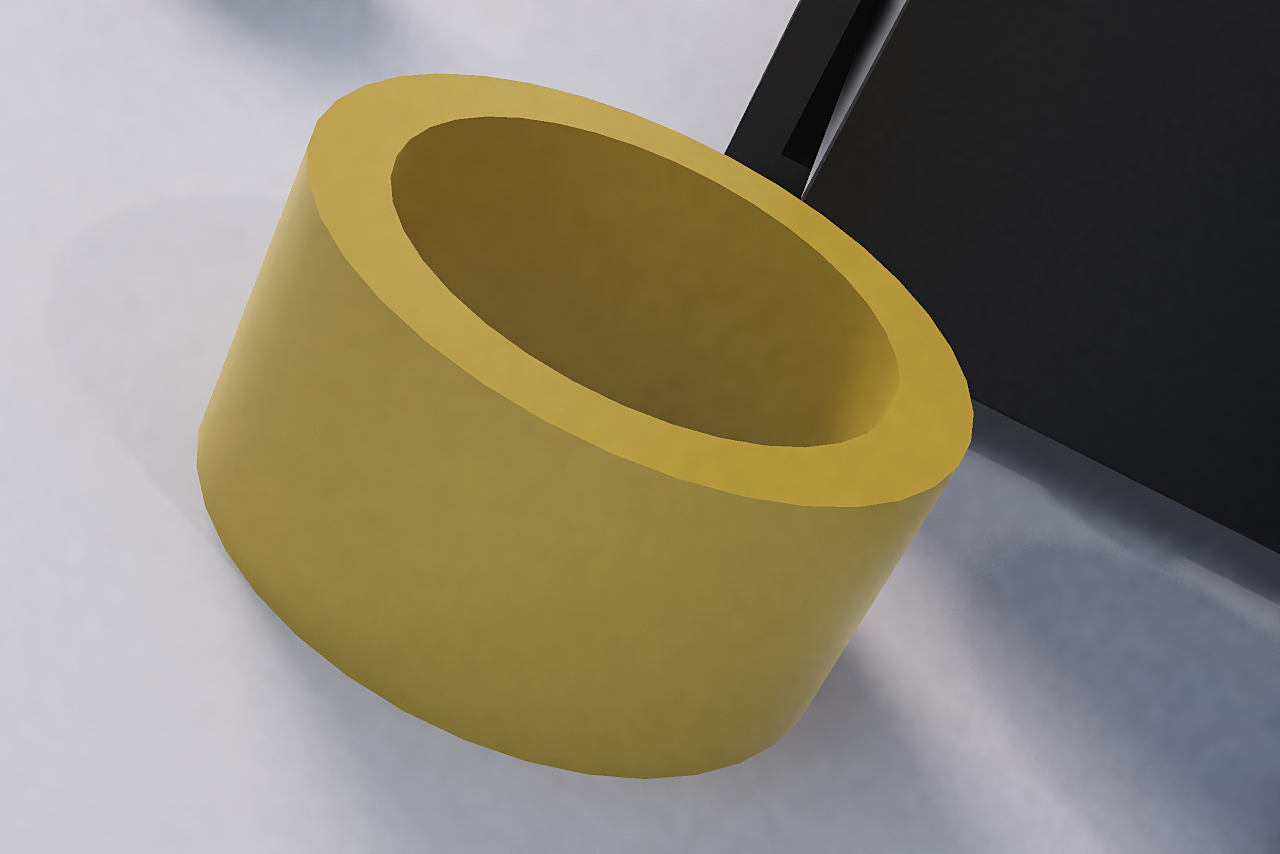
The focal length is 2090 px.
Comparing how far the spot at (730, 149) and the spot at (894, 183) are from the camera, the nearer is the spot at (894, 183).
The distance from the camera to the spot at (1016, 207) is 364 mm.
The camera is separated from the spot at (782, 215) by 321 mm.
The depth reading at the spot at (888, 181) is 366 mm.
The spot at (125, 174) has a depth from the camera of 346 mm.
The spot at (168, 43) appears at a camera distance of 390 mm.
